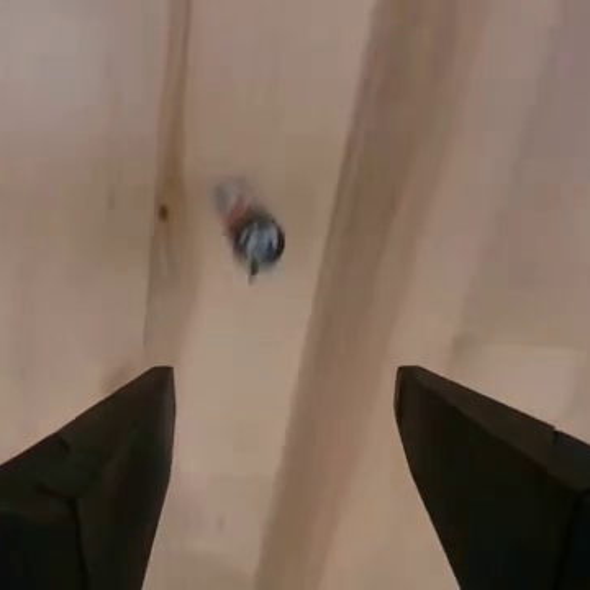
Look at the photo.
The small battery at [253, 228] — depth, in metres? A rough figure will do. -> 0.14 metres
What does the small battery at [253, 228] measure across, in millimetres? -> 12 millimetres
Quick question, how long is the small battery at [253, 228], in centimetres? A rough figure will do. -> 3 centimetres
